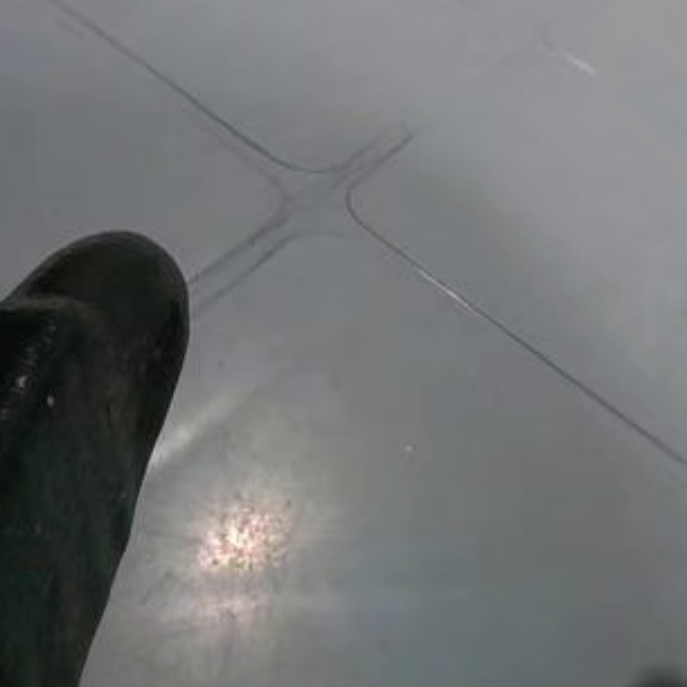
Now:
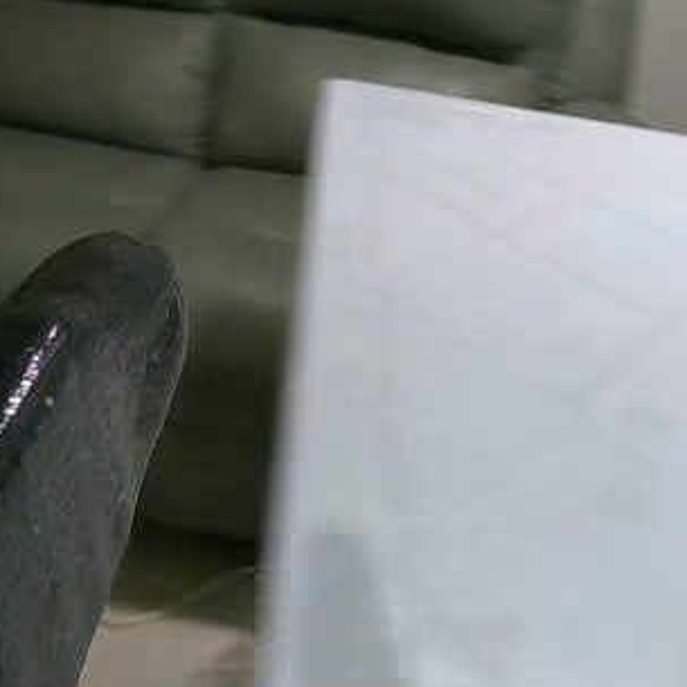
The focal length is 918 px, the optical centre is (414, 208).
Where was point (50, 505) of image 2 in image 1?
on the gripper
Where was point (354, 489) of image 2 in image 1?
out of view
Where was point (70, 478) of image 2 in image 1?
on the gripper
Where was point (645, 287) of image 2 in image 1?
out of view
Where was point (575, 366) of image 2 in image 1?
out of view
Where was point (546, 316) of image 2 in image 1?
out of view
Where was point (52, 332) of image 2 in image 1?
on the gripper
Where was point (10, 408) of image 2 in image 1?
on the gripper
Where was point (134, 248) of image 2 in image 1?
on the gripper
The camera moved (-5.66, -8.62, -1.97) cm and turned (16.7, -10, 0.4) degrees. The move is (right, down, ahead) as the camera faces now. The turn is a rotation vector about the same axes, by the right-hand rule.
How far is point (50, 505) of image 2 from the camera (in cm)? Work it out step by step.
In image 1: it moves with the camera, so can't triangulate
Estimated depth ~ 6.7 cm
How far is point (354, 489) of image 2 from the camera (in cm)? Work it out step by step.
In image 1: out of view, so can't triangulate
Estimated depth ~ 27.4 cm
